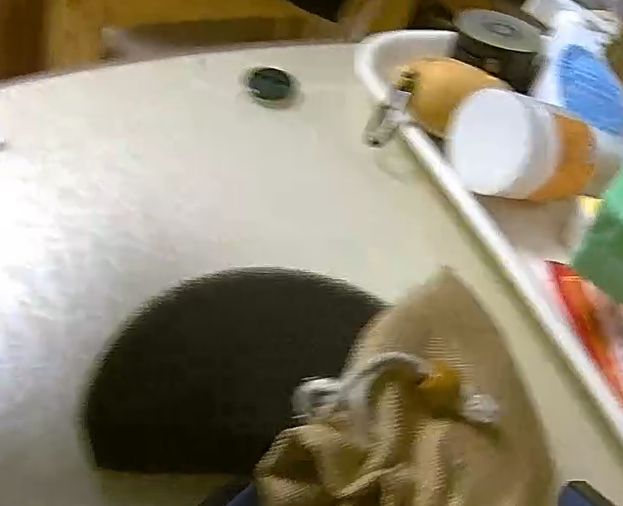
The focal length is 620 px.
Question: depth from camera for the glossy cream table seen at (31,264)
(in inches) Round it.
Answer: About 10 in

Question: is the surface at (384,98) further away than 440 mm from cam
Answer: No

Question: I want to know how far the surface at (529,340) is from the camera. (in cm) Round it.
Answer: About 27 cm

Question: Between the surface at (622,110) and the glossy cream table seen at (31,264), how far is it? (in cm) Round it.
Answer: About 34 cm

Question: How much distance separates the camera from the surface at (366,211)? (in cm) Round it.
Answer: About 31 cm

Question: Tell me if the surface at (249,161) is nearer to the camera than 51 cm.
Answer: Yes

